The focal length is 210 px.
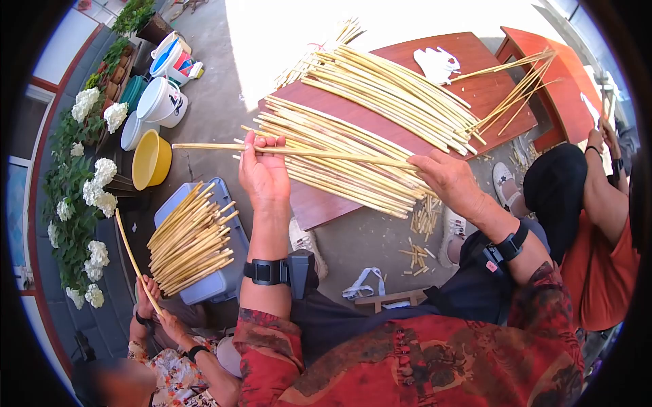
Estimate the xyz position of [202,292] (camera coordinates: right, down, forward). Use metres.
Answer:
(-0.463, 0.339, 0.626)

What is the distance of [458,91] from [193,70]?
1.347m

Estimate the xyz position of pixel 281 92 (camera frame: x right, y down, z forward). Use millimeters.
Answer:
(-145, -349, 593)

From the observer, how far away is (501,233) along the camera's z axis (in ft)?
0.761

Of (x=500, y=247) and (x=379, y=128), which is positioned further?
(x=379, y=128)

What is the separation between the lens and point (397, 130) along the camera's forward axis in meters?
0.518

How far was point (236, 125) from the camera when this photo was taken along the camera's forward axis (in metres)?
0.862

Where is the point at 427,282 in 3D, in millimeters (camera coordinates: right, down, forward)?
(359, 287, 644)

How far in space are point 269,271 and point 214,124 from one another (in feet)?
3.099

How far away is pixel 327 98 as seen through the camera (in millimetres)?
558

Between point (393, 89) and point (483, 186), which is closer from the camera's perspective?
point (393, 89)

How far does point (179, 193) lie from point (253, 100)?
522mm

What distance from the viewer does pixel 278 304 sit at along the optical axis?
10.59 inches

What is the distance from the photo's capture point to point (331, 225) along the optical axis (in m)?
0.733

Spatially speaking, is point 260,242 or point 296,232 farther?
point 296,232

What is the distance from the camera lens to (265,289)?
0.873 feet

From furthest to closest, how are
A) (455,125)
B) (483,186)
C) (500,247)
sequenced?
(483,186), (455,125), (500,247)

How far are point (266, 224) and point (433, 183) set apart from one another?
25.6cm

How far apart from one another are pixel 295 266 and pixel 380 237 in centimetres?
48.5

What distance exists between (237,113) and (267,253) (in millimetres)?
839

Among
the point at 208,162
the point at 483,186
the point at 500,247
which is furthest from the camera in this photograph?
the point at 208,162

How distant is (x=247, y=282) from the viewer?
0.900ft

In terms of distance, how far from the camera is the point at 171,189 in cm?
96.3
